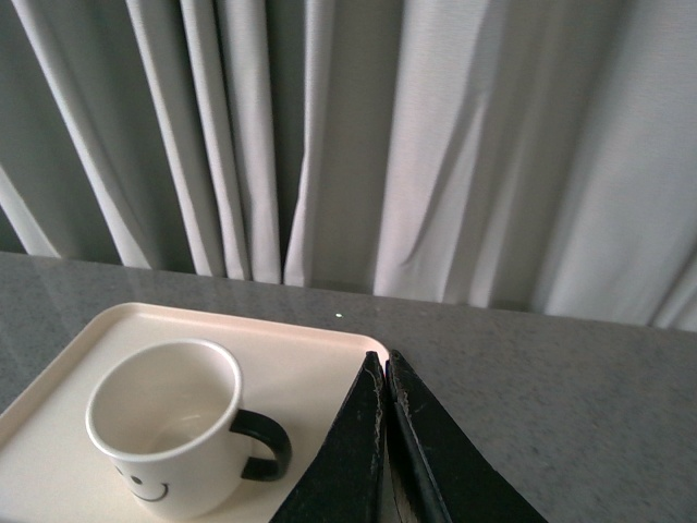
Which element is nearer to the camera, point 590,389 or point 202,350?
point 202,350

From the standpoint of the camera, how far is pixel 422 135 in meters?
0.358

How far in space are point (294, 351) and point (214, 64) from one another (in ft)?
0.884

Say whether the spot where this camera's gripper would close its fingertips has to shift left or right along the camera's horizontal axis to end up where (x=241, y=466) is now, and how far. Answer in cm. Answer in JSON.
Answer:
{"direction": "left", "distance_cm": 8.2}

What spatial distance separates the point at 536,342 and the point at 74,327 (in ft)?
1.585

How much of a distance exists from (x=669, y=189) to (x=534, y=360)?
0.187 meters

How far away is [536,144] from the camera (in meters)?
0.371

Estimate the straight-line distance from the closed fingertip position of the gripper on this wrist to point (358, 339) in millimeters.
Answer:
329

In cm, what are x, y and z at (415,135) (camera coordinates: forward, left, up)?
(36.2, -5.6, 11.0)

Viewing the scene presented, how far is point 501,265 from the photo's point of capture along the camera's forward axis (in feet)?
1.469

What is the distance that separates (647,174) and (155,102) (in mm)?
433

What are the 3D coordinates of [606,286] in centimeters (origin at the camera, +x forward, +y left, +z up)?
(42.7, -25.5, -1.9)

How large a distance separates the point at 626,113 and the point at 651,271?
155 millimetres

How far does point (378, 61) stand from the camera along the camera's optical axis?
0.363 metres

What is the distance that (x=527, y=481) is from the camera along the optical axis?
0.317 m

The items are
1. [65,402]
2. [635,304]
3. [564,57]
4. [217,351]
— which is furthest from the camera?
[635,304]

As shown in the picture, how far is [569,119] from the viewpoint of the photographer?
1.192 feet

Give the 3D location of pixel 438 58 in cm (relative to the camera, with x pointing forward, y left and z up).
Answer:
(31.5, -6.5, 15.2)

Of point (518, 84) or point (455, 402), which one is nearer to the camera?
point (518, 84)

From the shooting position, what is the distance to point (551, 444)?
34.2cm

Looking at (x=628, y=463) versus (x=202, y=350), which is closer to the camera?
(x=202, y=350)

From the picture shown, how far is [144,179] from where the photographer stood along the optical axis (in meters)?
0.487

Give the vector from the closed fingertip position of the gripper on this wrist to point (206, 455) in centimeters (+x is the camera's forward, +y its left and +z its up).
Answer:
(15.2, 9.1, -8.9)

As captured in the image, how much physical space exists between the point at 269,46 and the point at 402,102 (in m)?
0.124

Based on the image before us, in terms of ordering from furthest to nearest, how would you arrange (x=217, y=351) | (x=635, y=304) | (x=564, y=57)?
(x=635, y=304)
(x=564, y=57)
(x=217, y=351)

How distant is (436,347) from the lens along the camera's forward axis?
0.434 meters

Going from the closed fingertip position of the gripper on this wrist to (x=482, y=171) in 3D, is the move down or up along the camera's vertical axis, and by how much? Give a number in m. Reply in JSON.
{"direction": "up", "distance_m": 0.105}
